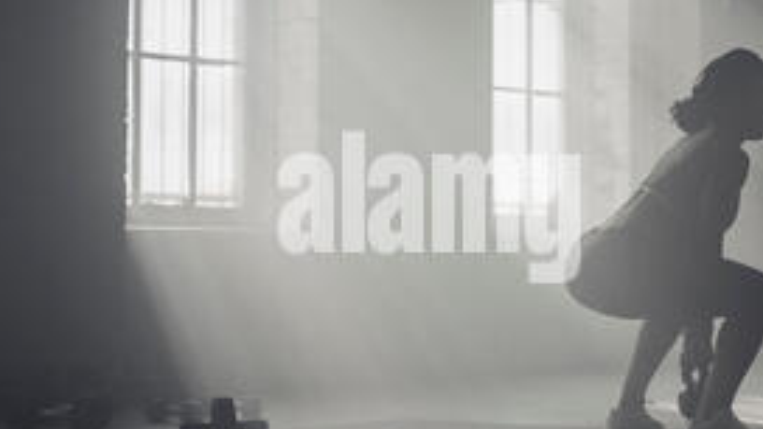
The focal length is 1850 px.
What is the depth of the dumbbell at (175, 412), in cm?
746.9
